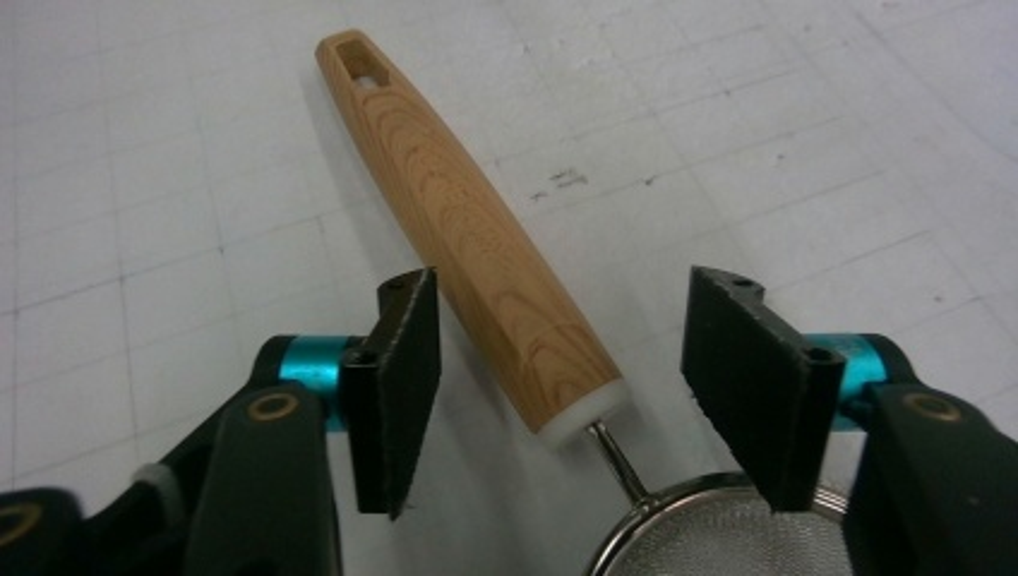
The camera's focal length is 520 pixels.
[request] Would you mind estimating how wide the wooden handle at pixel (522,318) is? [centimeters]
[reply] 2.1 cm.
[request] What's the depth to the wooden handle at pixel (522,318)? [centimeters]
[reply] 10.0 cm.
